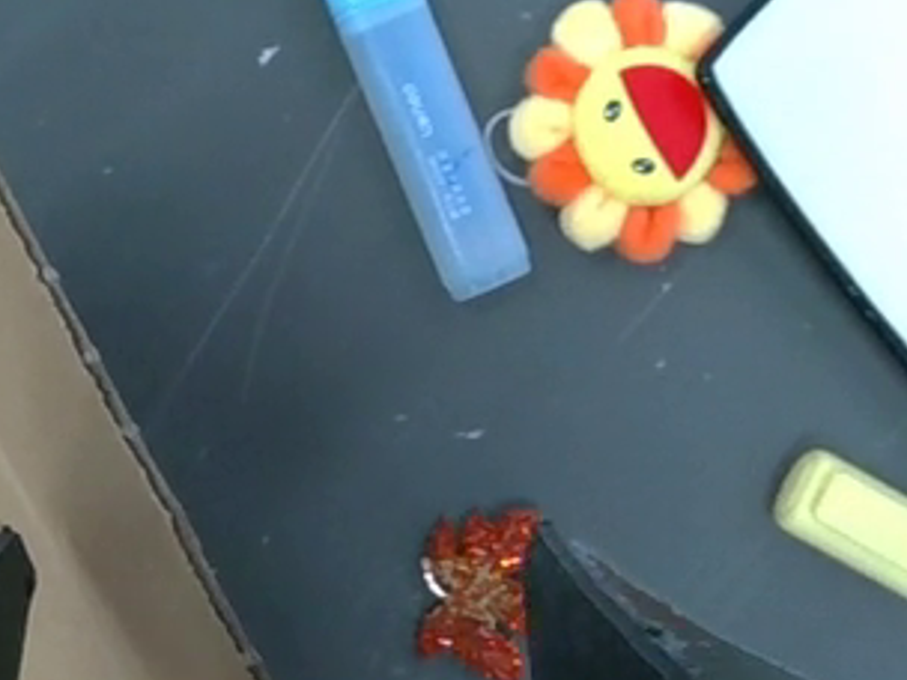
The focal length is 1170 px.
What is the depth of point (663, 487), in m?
0.312
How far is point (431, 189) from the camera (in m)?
0.296
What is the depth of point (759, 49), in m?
0.289
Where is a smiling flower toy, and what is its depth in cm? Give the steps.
Location: (619, 135)
Edge pixels: (598, 1), (655, 260)
Apparent size = sqrt((655 - 598)^2 + (260 - 1)^2) = 265 px
Real size: about 6.7 cm
Distance from the camera = focal length * real size / apparent size = 1170 * 6.7 / 265 = 29.6 cm
